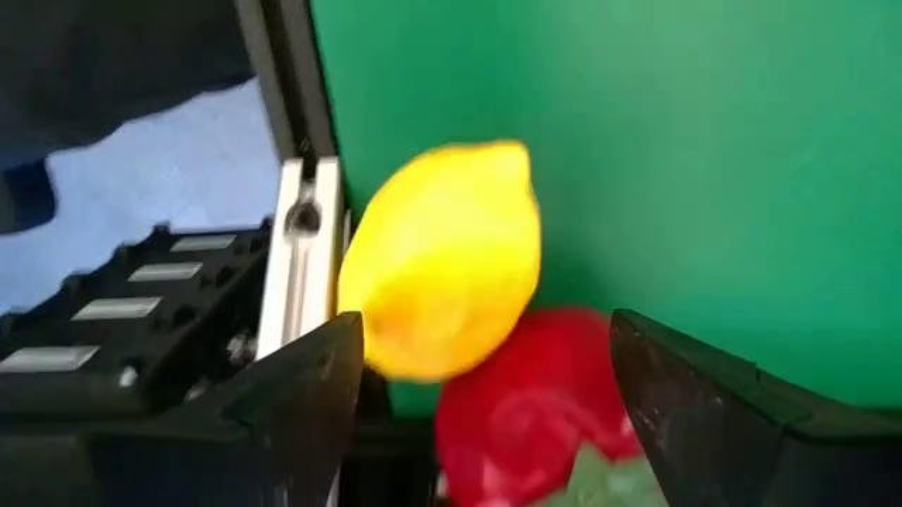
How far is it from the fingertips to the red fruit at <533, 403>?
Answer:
About 2.3 centimeters straight-line.
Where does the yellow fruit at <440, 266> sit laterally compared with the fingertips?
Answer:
Looks like 1.3 centimeters to the left.
